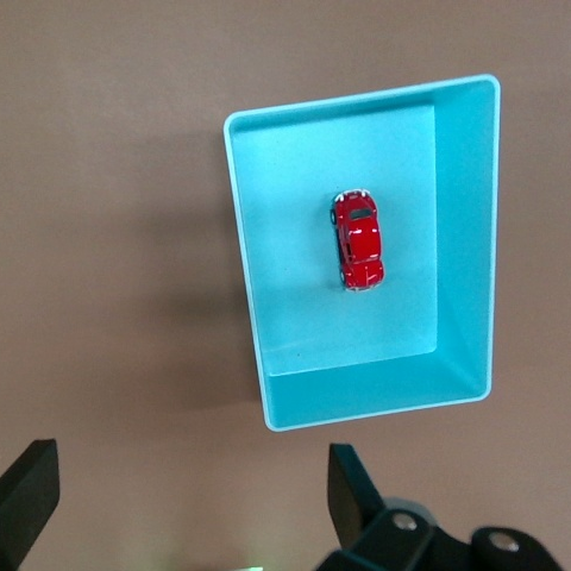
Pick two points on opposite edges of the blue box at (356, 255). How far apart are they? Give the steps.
Physical size ≈ 25.6 cm
Opposite edges: (245, 272), (496, 236)
Size in pixels = sqrt((496 - 245)^2 + (272 - 236)^2) = 254 px
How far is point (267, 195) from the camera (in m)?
0.509
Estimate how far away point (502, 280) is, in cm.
54.7
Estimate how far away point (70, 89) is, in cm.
47.1
